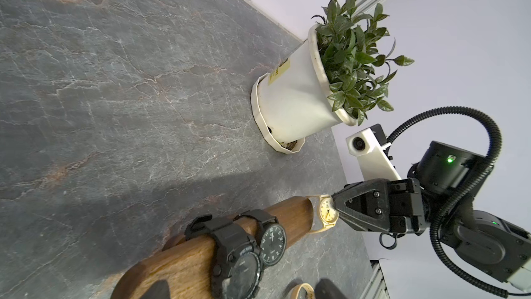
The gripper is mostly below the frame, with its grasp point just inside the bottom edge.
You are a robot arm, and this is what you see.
Is the fingertip distance to the beige watch @ <326, 211> shorter than 100 mm? Yes or no?
Answer: No.
